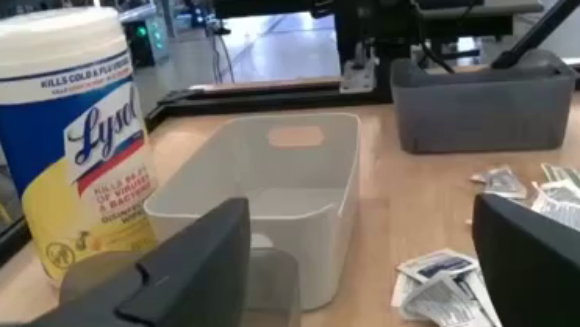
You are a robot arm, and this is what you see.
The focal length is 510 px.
> Quick one: the point at 58,271 nearer the lens than the point at 480,25? Write 1 for yes and 0 for no.
1
> depth of the point at 343,212
36.2 cm
> What's the distance to the point at 186,180 from the camera position?
42.6 cm
> Along the viewing direction, how far away is the point at 526,293?
8.5 cm
> Along the viewing direction, how far away is the point at 465,255?
39.2 cm
